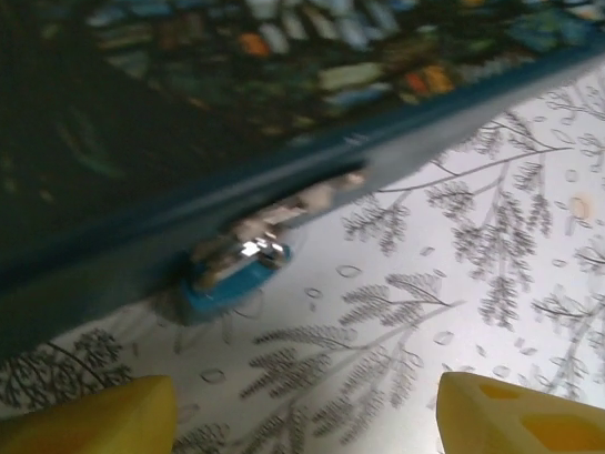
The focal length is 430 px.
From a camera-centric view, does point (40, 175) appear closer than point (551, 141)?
Yes

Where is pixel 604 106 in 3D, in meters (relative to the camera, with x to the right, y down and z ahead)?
(0.137, -0.055, 0.196)

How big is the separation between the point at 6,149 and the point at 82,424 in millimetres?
54

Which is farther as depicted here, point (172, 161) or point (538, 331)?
point (538, 331)

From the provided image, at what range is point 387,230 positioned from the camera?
0.446 feet

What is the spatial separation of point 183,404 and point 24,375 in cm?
3.5

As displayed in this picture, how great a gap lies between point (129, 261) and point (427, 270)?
110mm

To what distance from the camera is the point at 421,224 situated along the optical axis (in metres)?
0.141

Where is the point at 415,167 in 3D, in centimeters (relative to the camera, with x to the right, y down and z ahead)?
(3.7, -2.0, 14.3)

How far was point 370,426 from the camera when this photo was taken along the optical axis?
11.7 centimetres

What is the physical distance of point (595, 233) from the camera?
0.171 m

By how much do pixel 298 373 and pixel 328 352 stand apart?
1.0 centimetres

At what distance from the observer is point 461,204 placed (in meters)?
0.149

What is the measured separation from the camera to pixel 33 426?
0.069 metres

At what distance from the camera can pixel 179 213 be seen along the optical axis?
0.128 feet

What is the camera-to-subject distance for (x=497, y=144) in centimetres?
16.4

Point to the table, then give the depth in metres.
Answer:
(473,302), 0.140 metres

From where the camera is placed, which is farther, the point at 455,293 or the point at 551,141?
the point at 551,141
